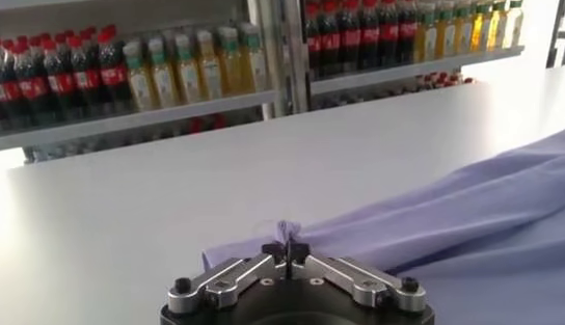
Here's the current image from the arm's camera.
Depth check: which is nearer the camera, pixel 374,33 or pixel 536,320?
Pixel 536,320.
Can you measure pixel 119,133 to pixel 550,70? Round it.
Approximately 126 centimeters.
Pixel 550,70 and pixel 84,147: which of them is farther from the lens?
Pixel 84,147.
